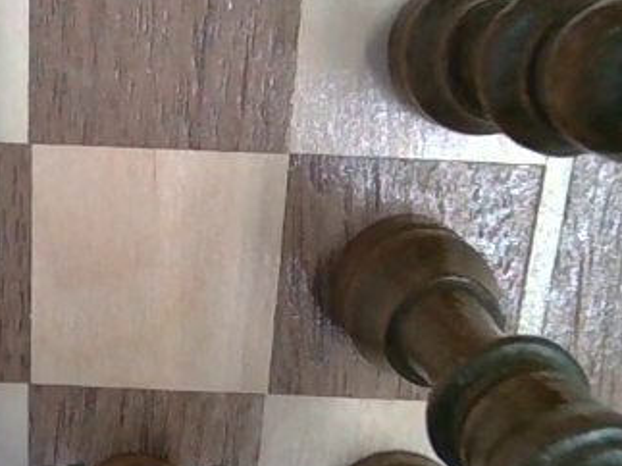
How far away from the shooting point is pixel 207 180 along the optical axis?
0.098 metres

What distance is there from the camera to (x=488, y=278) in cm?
10.0

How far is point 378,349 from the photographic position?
9.6cm

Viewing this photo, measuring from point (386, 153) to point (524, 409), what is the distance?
0.040 m

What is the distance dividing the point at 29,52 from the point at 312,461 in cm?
6.2

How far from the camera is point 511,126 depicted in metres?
0.076

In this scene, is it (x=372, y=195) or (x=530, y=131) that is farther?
(x=372, y=195)

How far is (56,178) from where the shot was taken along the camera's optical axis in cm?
9.4

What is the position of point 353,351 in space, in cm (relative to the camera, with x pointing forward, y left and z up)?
(10.7, -0.5, -1.5)

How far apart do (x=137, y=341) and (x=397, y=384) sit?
3.3cm

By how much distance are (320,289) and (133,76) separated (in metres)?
0.034

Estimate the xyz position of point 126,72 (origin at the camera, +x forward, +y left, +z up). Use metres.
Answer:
(0.092, 0.021, 0.018)

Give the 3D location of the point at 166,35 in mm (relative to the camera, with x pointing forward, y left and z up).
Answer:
(92, 16, 22)

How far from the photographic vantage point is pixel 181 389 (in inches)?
4.12

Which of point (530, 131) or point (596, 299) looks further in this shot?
point (596, 299)

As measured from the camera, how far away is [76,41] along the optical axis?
90 millimetres

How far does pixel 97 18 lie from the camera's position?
0.294ft

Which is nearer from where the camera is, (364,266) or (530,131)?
(530,131)

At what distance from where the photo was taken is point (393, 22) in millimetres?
97
